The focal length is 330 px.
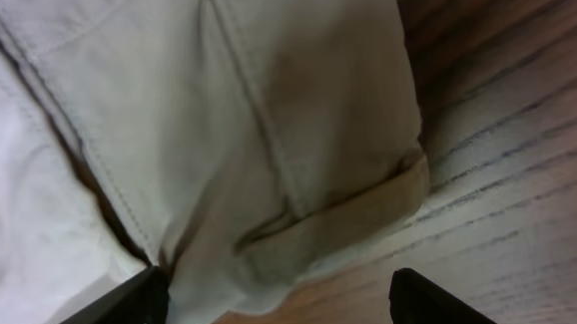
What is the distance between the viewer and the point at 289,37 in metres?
0.07

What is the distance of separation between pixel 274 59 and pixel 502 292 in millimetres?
118

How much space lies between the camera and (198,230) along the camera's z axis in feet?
0.29

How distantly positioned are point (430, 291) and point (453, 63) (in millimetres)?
59

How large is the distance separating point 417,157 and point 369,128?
0.050 feet

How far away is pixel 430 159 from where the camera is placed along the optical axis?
0.334 ft

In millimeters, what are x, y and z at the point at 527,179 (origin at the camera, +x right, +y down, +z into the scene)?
(71, 5, 98)

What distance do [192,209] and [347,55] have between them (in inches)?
2.25

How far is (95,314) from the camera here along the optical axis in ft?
0.20

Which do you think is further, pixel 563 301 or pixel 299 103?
pixel 563 301

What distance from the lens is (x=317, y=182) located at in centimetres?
7.8

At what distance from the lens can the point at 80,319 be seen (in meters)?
0.06

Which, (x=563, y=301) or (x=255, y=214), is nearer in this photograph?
(x=255, y=214)

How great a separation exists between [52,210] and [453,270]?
0.483ft

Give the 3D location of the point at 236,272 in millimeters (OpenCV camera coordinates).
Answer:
(-13, 28, 82)

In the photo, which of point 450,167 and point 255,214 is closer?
point 255,214

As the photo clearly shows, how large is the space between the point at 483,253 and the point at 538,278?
21 millimetres

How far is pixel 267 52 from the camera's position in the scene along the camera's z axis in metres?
0.07

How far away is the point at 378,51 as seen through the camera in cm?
7.3

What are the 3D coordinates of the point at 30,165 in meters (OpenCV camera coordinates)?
(-0.089, 0.001, 0.108)

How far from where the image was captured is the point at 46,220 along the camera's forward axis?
4.52 inches
